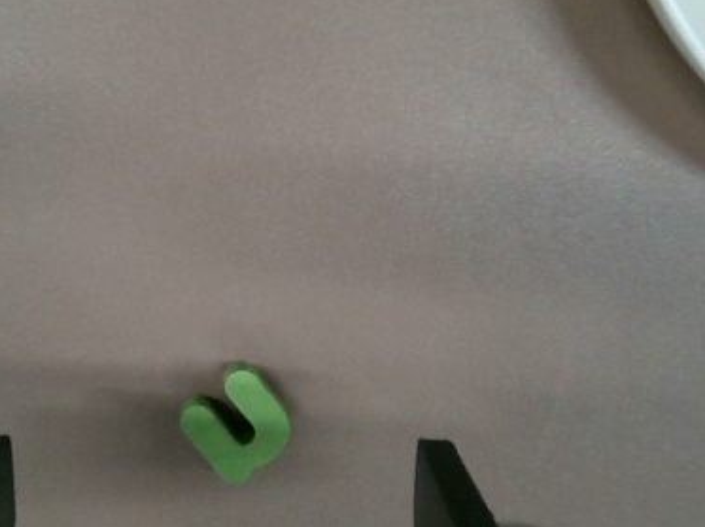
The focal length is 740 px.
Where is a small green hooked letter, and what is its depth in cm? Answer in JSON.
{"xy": [235, 424], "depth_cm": 19.1}
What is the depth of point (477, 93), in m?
0.19
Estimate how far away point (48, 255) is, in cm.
18.3
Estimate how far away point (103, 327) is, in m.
0.19
